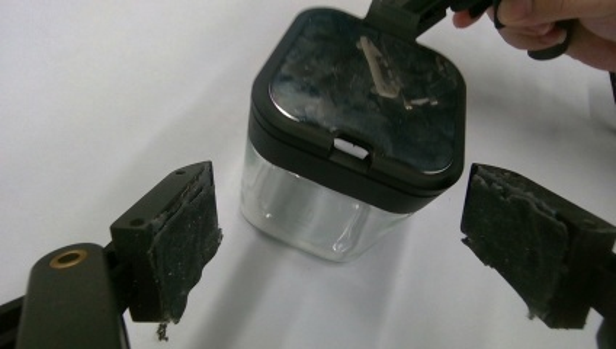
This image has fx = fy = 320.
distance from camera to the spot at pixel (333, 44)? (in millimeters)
Roughly 115 mm.
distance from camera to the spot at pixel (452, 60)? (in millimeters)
Roughly 295 mm.
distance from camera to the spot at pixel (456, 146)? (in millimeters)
Roughly 102 mm.
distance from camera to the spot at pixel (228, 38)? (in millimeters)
Roughly 239 mm.
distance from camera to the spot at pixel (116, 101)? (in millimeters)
Roughly 187 mm.
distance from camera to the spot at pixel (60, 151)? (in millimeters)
Roughly 162 mm.
